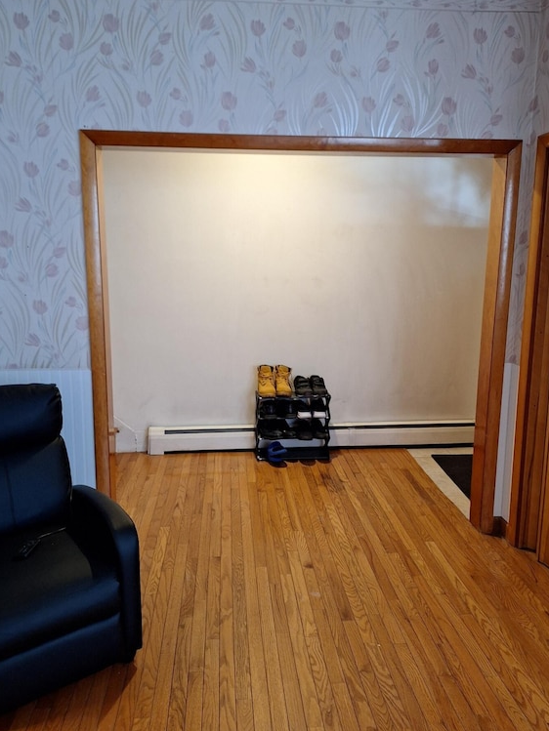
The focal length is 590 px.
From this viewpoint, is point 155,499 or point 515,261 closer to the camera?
point 515,261

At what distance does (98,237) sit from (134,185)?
1.31m

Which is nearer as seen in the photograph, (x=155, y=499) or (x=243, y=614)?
(x=243, y=614)

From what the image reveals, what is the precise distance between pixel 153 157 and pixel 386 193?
1.59 meters

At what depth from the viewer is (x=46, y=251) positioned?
2.63 metres

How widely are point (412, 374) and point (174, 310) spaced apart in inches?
69.6

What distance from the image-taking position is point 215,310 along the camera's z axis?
4.04m

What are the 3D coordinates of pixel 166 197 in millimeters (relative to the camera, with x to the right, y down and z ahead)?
(-716, -1113, 3857)

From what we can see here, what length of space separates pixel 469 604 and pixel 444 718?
2.13ft

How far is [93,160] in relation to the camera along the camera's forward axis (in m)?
2.58

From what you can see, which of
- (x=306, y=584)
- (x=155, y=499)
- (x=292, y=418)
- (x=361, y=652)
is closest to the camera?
(x=361, y=652)

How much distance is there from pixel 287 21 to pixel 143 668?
2688 mm

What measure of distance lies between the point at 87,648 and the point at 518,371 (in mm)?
2236

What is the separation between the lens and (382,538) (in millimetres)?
3043

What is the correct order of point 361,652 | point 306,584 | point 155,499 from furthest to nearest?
point 155,499, point 306,584, point 361,652

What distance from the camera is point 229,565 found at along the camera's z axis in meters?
2.77

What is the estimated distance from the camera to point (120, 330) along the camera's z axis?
399cm

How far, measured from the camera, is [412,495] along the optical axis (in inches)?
139

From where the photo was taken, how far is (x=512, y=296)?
285 centimetres

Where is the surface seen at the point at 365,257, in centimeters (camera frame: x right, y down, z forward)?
(64, -76, 409)

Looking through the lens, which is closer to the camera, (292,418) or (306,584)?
(306,584)

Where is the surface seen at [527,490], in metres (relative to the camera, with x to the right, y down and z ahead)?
(1.25, 0.61, 2.91)

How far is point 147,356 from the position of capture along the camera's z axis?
405 centimetres
